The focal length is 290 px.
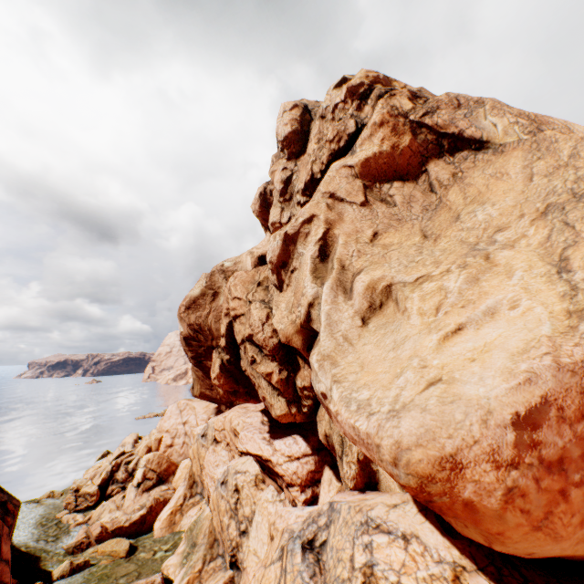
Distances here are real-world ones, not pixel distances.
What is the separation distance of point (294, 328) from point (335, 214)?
5.14 m

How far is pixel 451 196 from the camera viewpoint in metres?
12.5

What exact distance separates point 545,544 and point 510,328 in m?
4.09

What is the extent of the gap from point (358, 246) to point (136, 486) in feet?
118

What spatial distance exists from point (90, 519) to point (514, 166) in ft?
149

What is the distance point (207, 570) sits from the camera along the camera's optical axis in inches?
778

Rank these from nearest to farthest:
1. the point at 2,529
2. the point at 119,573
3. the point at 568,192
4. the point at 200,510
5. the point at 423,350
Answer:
the point at 423,350
the point at 568,192
the point at 2,529
the point at 119,573
the point at 200,510

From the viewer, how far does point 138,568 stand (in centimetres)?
2252

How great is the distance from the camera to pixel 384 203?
13000mm

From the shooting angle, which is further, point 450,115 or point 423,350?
point 450,115

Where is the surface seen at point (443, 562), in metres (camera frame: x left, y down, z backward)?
(-3.58, 6.37, -6.87)

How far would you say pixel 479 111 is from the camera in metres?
15.0

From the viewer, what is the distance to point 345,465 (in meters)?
10.5

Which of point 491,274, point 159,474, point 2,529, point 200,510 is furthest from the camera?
point 159,474

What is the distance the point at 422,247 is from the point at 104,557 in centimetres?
3433

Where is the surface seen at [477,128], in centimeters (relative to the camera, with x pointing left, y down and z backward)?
(-904, -798, -1422)

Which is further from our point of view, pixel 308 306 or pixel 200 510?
pixel 200 510

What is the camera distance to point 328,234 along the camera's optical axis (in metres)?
11.7

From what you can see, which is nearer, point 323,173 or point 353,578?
point 353,578

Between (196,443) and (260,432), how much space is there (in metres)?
17.2

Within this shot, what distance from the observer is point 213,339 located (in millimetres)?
27953

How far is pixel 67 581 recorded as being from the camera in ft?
70.1

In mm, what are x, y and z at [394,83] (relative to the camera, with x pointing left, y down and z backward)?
(-6735, -13679, -19156)
